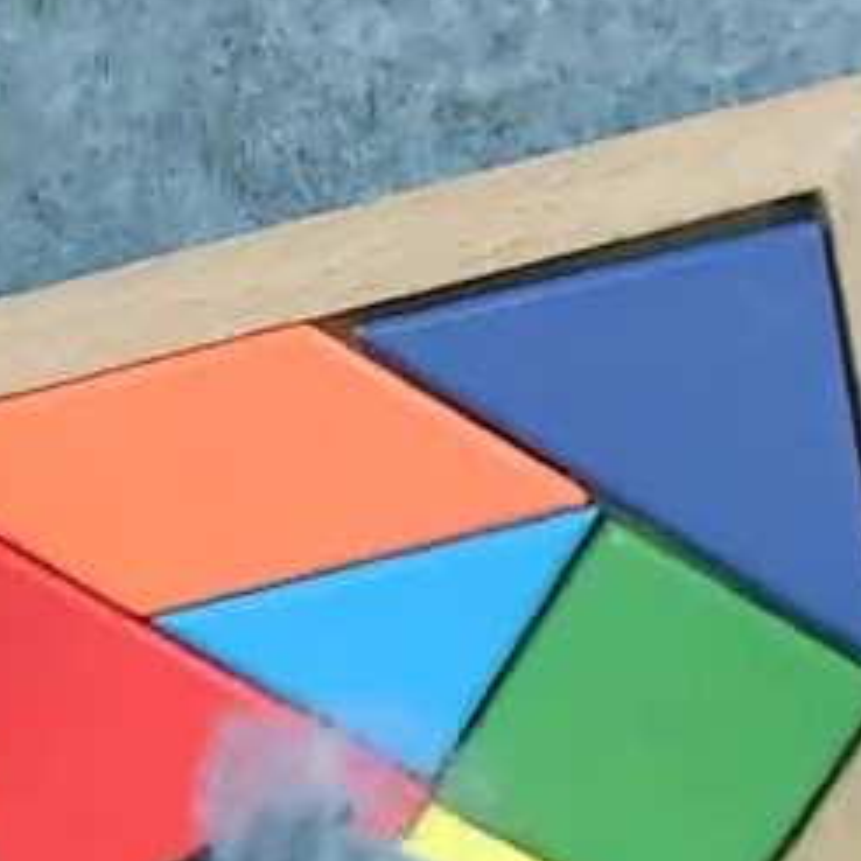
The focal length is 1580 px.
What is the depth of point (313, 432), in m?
0.159
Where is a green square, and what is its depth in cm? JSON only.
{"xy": [663, 729], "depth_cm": 16.5}
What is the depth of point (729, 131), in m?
0.154
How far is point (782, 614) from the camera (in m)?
0.163
